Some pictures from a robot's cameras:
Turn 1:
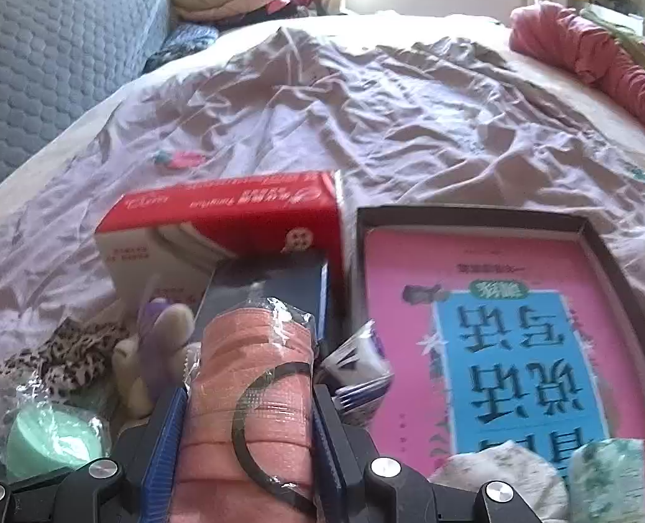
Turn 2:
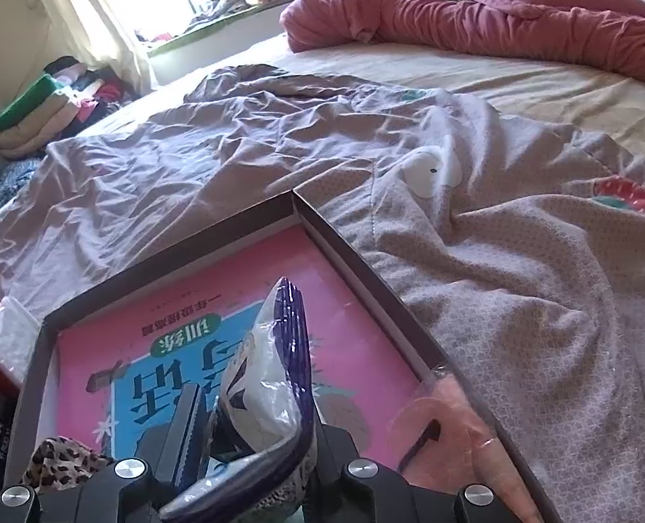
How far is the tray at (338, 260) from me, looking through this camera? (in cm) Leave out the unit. 23.3
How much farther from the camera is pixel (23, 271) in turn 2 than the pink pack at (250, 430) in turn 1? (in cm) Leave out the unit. 33.1
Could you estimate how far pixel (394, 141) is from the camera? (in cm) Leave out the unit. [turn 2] 37.3
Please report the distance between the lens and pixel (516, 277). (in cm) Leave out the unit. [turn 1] 27.9
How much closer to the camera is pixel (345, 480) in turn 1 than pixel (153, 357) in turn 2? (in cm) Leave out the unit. 14.6
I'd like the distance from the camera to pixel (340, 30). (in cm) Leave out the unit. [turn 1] 113.4
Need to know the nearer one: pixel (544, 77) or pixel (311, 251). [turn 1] pixel (311, 251)
